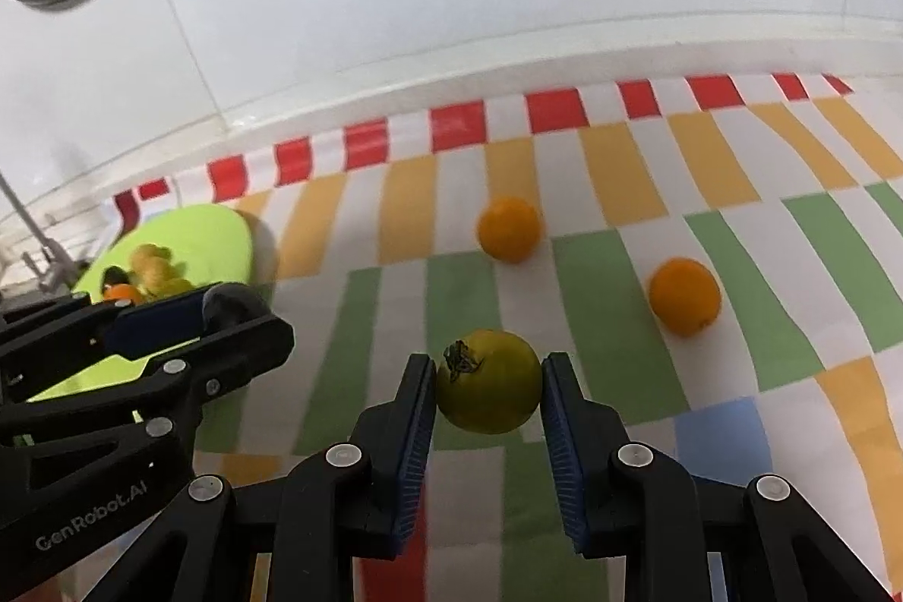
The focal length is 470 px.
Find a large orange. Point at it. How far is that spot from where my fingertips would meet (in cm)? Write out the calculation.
Where the fingertips would meet: at (492, 370), depth: about 12.9 cm
Large orange: at (508, 228), depth: about 23.4 cm
Ahead = object depth - fingertip depth = 23.4 - 12.9 = 10.5 cm
Right of the fingertips: about 0.9 cm
Down from the fingertips: about -4.3 cm
Straight-line distance = sqrt(ahead^2 + right^2 + down^2) = sqrt(10.5^2 + 0.9^2 + (-4.3)^2) = 11.4 cm
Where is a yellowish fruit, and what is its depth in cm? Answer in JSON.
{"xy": [487, 382], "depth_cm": 10.8}
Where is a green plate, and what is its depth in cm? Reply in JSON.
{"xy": [208, 241], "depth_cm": 29.3}
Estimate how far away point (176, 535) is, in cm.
5.2
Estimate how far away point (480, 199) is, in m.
0.291
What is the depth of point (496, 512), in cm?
15.5
